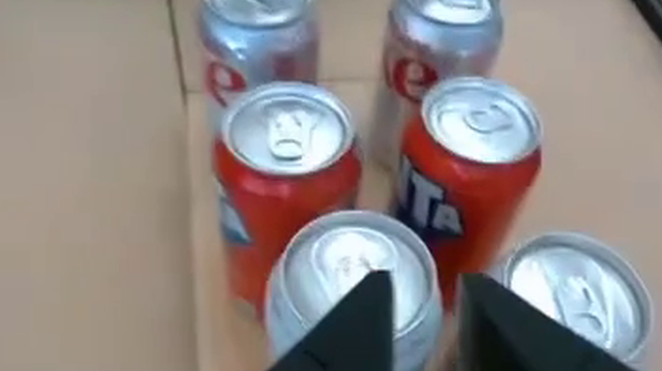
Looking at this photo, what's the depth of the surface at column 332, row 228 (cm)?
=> The distance from the camera to the surface at column 332, row 228 is 22.7 centimetres.
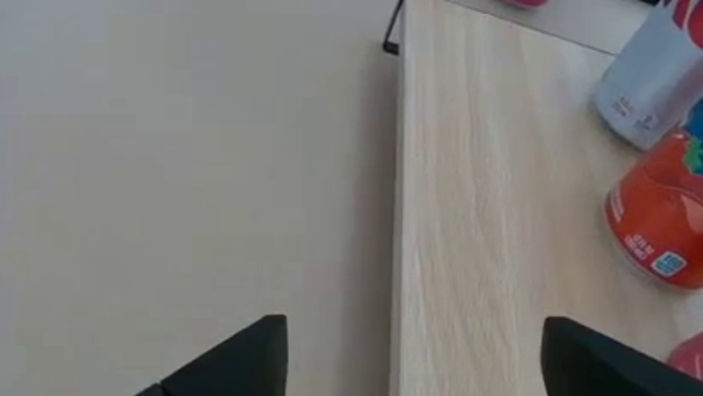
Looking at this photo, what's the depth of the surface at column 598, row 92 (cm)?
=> The distance from the camera to the surface at column 598, row 92 is 33.6 centimetres.
